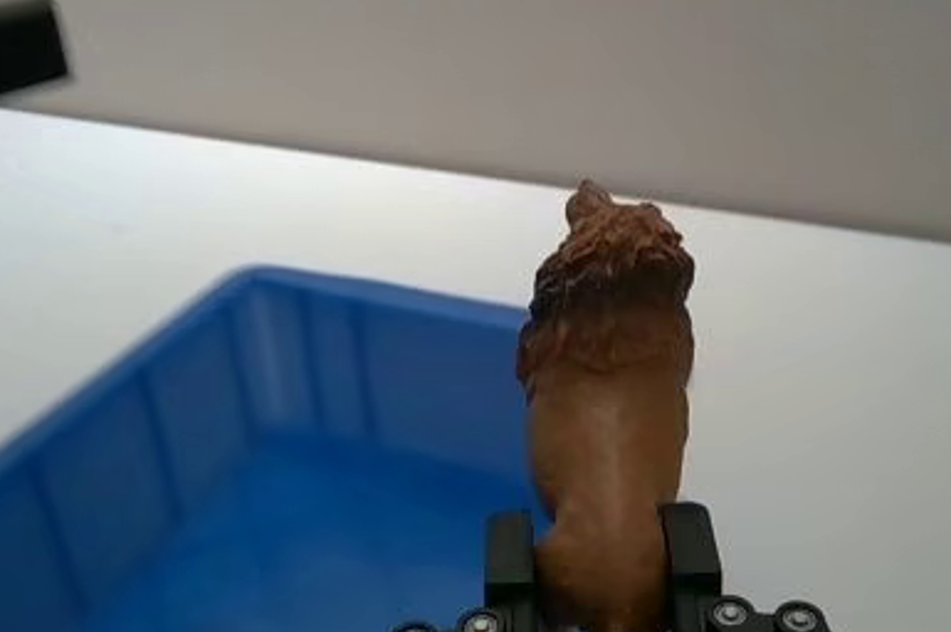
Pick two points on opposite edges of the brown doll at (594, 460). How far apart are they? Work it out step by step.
Real size ≈ 2.6 cm
Endpoints: (532, 460), (682, 460)
Apparent size = 682 - 532 = 150 px
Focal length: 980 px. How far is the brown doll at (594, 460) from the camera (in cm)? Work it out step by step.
Distance = focal length · real size / apparent size = 980 · 2.6 / 150 = 17.0 cm
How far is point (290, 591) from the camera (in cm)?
32.3
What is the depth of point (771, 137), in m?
0.560
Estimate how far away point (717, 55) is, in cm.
54.8
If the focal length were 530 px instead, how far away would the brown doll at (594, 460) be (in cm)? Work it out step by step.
Distance = focal length · real size / apparent size = 530 · 2.6 / 150 = 9.2 cm
